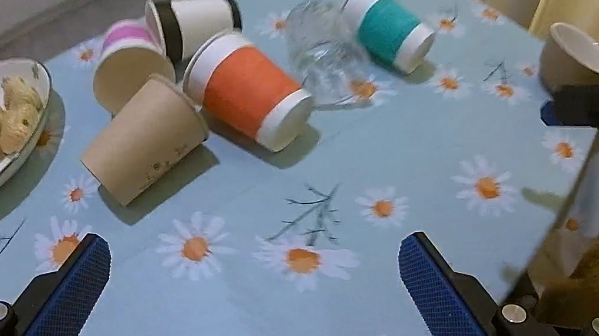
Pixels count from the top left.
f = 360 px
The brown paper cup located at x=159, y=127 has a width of 0.057 meters.
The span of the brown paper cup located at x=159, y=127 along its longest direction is 0.089 meters.
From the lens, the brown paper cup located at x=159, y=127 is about 0.255 meters away.
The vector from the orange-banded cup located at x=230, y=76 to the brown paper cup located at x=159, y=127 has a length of 0.069 meters.
